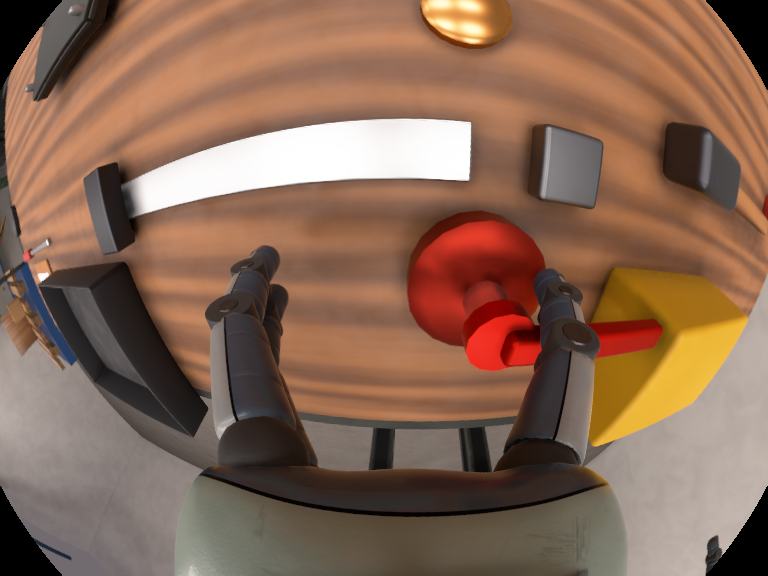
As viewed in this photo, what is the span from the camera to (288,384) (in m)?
0.247

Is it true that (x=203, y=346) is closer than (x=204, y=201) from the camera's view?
No

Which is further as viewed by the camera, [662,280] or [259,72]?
[662,280]

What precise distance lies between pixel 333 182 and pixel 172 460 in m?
8.655

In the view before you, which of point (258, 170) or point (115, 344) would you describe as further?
point (115, 344)

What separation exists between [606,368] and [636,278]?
0.244ft

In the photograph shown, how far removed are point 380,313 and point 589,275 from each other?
16.8 cm

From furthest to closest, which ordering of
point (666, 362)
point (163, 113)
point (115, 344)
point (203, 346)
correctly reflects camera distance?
1. point (115, 344)
2. point (203, 346)
3. point (163, 113)
4. point (666, 362)

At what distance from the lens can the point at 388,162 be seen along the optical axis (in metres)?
0.126

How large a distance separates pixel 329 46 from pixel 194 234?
0.166 m

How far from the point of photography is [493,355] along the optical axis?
113 mm

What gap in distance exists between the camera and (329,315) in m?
0.194

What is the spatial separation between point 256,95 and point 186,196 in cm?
8.5

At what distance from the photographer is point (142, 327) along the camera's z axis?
0.206m

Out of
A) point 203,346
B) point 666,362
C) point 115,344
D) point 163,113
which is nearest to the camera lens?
point 666,362

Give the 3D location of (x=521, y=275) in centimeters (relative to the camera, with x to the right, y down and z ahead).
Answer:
(7.7, -0.7, 13.2)

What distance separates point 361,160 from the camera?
4.99 inches

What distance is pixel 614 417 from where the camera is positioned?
0.125 metres

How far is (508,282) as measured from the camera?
0.135 m

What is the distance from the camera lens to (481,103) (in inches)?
4.41

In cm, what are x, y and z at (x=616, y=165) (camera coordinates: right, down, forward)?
(16.0, -8.4, 11.4)

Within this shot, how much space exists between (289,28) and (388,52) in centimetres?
6.4

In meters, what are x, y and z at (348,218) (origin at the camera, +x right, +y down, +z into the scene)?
(-0.022, -0.043, 0.154)
